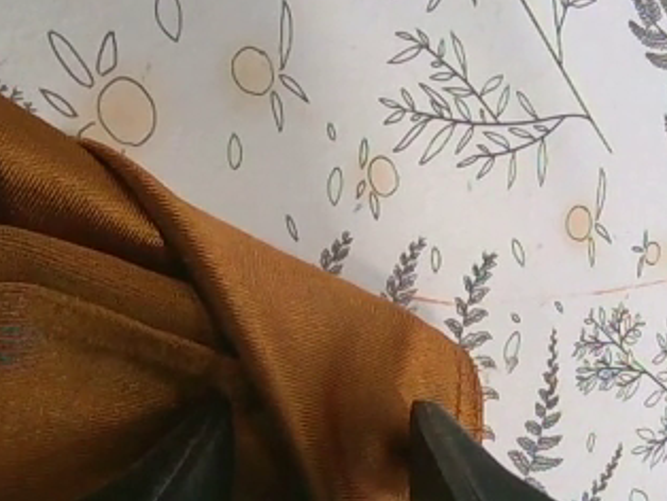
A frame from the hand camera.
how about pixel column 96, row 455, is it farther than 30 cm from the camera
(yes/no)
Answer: no
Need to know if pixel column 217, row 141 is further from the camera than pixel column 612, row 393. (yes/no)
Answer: no
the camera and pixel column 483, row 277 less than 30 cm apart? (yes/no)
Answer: yes
